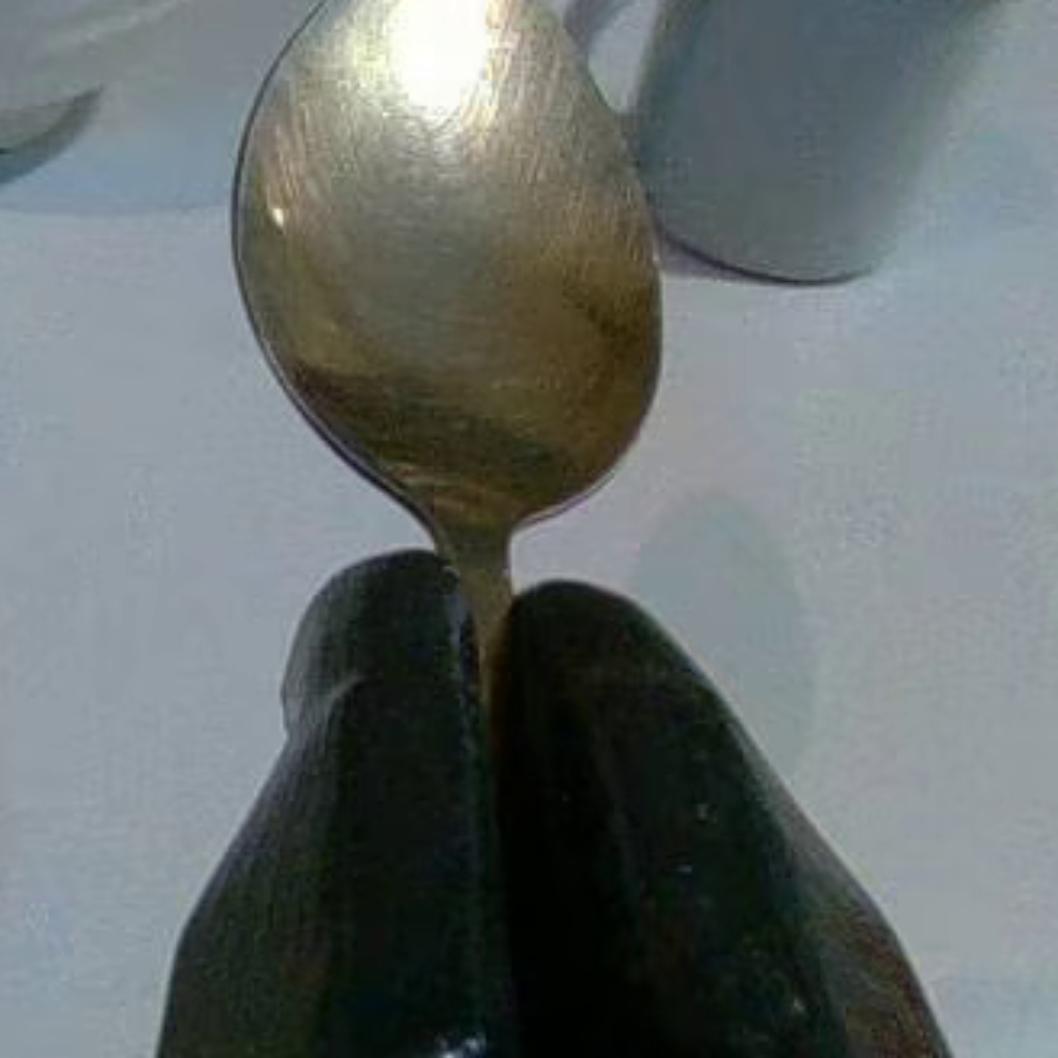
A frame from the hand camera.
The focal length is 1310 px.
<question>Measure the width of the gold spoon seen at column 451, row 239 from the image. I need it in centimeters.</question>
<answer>Looks like 4.8 cm.</answer>
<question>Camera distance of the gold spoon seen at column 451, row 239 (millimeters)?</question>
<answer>Its depth is about 116 mm.</answer>
